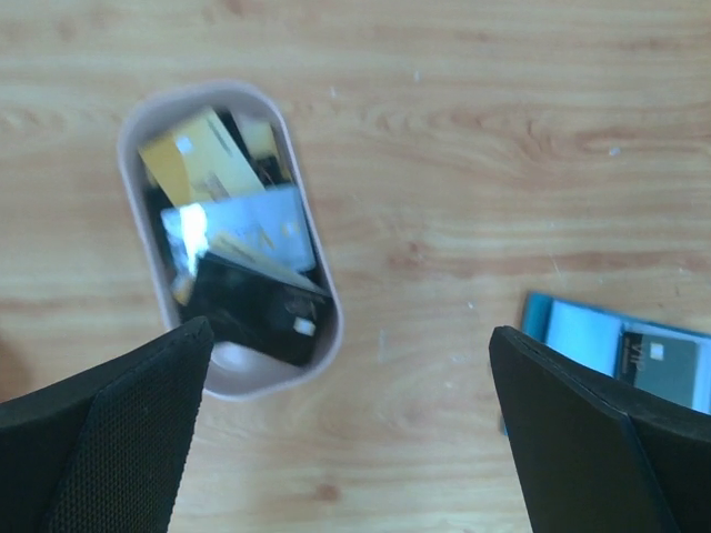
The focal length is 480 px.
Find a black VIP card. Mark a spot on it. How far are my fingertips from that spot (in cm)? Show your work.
Where the fingertips would meet: pixel (350, 331), depth ≈ 14.9 cm
Black VIP card: pixel (657, 361), depth ≈ 34.3 cm
Forward = object depth − fingertip depth = 34.3 − 14.9 = 19.4 cm
Right of the fingertips ≈ 22.0 cm
Down from the fingertips ≈ 4.6 cm
Distance = √(forward² + right² + down²) = √(19.4² + 22.0² + 4.6²) = 29.7 cm
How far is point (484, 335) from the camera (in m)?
0.345
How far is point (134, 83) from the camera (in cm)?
33.1
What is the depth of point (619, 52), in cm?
38.1
